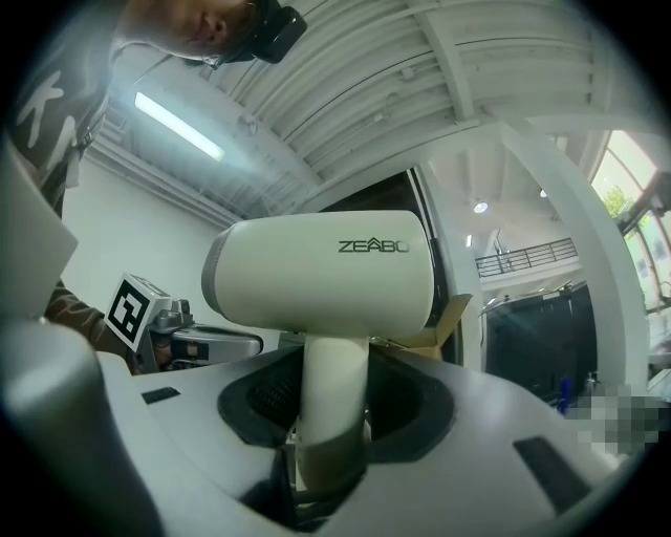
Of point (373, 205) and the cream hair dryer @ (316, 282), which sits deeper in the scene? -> point (373, 205)
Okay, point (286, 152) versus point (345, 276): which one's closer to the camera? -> point (345, 276)
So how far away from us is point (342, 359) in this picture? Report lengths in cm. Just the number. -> 7.4
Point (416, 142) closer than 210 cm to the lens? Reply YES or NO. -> YES
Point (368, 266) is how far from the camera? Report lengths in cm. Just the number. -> 7.0
